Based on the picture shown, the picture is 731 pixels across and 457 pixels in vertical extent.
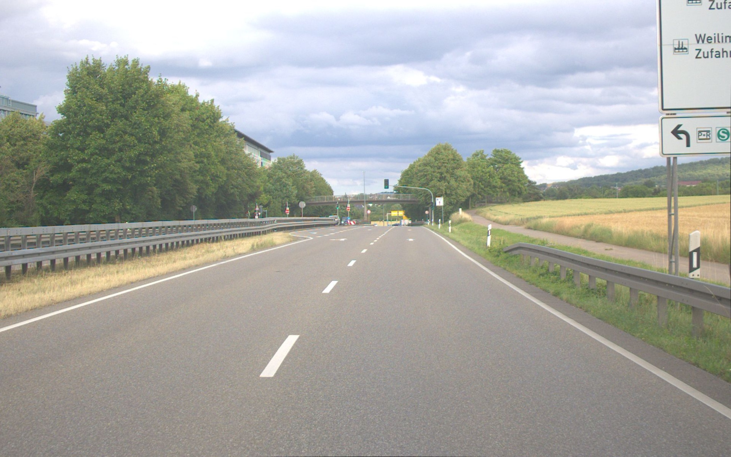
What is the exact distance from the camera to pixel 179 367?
12.4 meters

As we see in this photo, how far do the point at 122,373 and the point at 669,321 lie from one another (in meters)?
8.24

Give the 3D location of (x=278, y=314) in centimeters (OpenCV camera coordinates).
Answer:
(-118, 127, 1833)

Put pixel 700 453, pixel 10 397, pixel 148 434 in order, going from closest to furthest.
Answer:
pixel 700 453, pixel 148 434, pixel 10 397

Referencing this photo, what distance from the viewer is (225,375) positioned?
38.5 feet

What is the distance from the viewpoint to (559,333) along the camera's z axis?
15.9m

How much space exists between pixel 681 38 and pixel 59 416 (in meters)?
12.7

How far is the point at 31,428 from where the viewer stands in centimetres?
894

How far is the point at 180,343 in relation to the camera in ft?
47.9

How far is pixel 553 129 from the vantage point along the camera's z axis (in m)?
19.8

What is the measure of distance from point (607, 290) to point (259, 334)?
364 inches

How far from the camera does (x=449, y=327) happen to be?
16.5 meters

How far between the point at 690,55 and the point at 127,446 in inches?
523

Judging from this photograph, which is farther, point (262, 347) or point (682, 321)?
point (682, 321)

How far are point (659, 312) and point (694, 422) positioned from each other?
975 centimetres

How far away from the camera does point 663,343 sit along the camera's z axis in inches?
578

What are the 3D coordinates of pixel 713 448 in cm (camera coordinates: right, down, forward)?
(222, 142, 828)

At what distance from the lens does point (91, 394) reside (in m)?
10.6

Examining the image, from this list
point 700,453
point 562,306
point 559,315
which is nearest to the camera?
point 700,453

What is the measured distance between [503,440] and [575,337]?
6.85 m

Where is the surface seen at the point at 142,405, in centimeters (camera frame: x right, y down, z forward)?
(-170, 140, 1007)

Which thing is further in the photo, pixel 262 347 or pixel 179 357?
pixel 262 347

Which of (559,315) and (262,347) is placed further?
(559,315)
